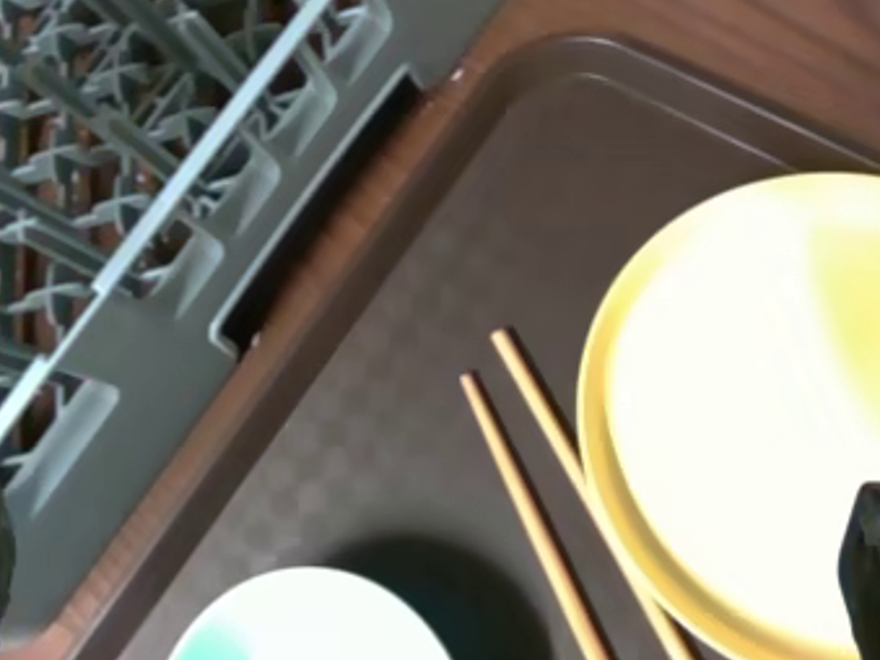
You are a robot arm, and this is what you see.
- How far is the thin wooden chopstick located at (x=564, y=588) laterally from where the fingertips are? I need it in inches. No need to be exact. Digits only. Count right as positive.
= 2
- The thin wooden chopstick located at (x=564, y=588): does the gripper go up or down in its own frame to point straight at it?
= down
